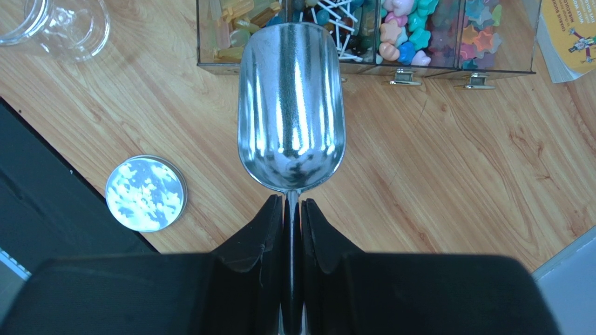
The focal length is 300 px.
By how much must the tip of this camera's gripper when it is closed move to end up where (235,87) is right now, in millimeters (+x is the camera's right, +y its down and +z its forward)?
(-64, -104, 181)

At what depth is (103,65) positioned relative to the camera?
0.314 meters

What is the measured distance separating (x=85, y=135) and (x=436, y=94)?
401 mm

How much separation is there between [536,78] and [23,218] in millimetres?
616

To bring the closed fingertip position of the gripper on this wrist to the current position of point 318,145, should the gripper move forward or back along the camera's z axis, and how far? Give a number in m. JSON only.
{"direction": "back", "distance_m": 0.038}

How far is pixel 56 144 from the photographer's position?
1.063ft

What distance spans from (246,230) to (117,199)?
0.961 feet

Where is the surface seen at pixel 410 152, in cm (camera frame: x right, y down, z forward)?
(14.1, -1.7, 36.2)

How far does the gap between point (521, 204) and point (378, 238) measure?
194 millimetres

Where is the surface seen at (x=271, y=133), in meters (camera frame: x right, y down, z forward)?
(-0.008, -0.012, 0.111)

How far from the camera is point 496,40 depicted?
1.086 ft

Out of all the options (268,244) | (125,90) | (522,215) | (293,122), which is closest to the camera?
(268,244)

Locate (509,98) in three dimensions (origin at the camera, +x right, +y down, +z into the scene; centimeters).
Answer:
(26.2, -8.3, 36.1)

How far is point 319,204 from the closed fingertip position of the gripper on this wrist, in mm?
218

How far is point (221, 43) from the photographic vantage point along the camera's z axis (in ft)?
1.011

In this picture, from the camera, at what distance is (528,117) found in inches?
14.46

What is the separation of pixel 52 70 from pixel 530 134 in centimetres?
55.5

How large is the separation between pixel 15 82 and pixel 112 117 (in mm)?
99

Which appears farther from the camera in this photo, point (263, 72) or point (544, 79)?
point (544, 79)

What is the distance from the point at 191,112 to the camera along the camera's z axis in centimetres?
33.1

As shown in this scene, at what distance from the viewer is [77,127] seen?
1.059 feet

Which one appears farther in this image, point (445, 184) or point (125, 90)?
point (445, 184)

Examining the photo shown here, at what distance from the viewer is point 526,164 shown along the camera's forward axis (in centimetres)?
37.8

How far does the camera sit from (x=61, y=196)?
330mm

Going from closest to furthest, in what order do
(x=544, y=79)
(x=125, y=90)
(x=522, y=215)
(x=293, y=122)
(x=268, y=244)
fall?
(x=268, y=244) < (x=293, y=122) < (x=125, y=90) < (x=544, y=79) < (x=522, y=215)

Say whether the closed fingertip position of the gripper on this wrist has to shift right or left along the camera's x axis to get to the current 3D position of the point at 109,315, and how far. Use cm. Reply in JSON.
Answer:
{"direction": "left", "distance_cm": 1.8}
